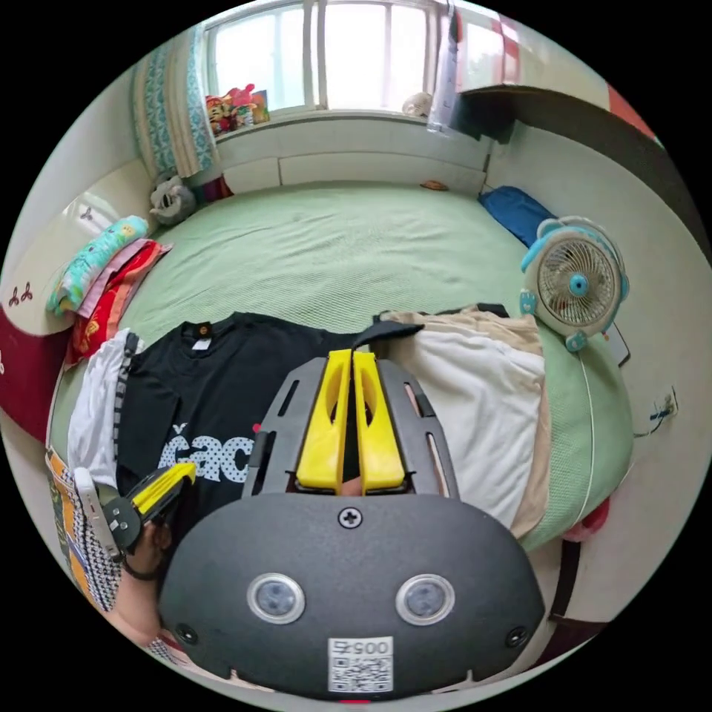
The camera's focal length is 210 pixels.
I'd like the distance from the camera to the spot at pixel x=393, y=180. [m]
1.194 metres or so.

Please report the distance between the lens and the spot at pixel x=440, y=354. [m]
Approximately 0.277 metres.

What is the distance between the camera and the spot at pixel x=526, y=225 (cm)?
76.5 centimetres from the camera.

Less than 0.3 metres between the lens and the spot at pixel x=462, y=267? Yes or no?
no

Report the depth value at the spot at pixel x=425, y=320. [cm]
Close to 31.2 centimetres.

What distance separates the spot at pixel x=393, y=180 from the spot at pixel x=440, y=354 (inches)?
The distance is about 63.7 inches.

